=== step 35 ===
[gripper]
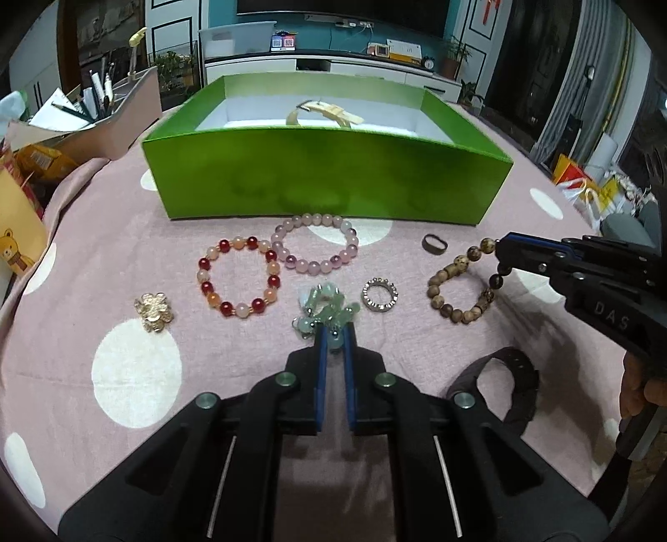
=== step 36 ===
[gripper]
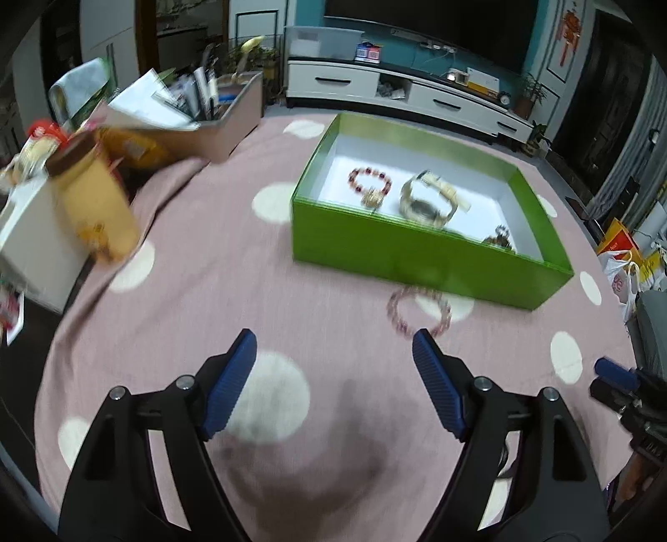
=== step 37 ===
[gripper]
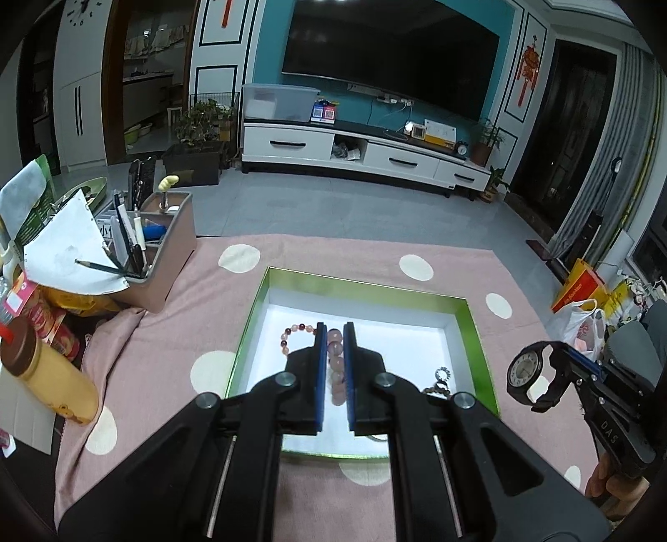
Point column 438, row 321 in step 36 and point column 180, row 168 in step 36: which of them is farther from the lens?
point column 180, row 168 in step 36
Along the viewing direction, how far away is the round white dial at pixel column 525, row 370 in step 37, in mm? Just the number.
134
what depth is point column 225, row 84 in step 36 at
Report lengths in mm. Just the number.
321
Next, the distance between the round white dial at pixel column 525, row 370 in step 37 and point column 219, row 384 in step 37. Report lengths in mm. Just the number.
302
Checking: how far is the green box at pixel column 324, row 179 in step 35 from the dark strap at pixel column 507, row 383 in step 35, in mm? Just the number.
185
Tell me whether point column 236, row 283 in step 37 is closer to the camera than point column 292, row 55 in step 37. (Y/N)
Y
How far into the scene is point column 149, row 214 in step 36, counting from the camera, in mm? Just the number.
239
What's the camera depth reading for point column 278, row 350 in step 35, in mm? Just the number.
130
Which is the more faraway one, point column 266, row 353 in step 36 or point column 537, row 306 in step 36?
point column 537, row 306 in step 36
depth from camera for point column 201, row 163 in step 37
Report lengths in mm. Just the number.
1361
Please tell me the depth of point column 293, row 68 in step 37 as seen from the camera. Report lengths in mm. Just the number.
1395
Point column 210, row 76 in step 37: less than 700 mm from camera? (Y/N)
N
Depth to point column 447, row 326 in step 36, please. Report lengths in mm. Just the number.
210
